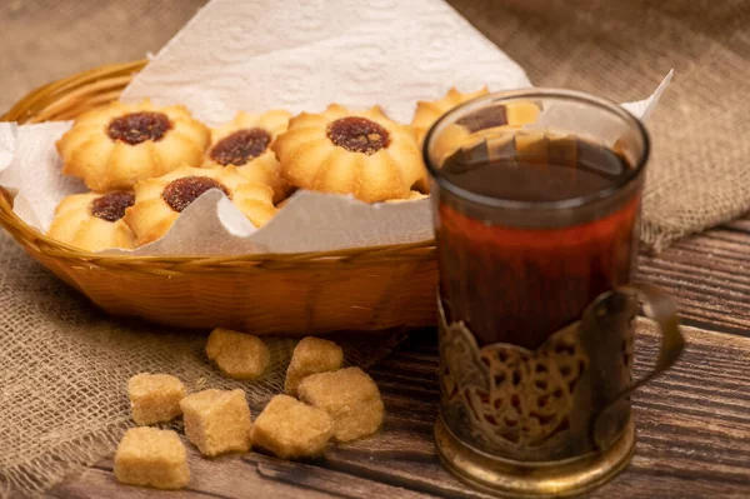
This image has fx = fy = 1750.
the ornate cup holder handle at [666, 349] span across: 3.0 cm
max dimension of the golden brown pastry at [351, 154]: 5.4 cm
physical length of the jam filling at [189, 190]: 2.1 cm
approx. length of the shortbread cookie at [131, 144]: 5.6 cm
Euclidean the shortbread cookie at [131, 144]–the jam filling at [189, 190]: 4.9 cm
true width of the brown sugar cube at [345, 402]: 2.3 cm
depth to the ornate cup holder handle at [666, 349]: 51.6 cm
